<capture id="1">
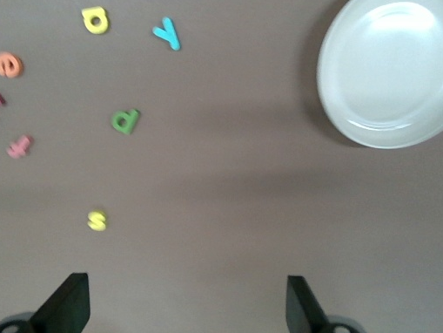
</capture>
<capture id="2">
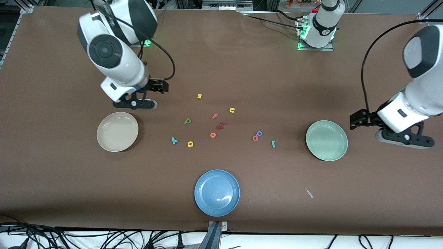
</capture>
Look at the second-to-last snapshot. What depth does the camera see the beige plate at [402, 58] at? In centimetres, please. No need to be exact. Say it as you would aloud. Forty centimetres
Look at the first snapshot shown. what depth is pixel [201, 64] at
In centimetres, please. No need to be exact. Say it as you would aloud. Thirty-nine centimetres
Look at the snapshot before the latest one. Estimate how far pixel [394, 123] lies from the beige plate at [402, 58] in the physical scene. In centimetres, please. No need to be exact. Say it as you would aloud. Eight centimetres
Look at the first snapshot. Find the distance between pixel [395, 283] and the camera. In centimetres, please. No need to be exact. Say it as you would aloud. Fifty-three centimetres
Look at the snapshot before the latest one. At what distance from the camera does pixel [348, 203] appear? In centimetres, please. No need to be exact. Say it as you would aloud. Forty-seven centimetres
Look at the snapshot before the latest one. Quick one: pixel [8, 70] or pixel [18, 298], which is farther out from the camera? Pixel [18, 298]
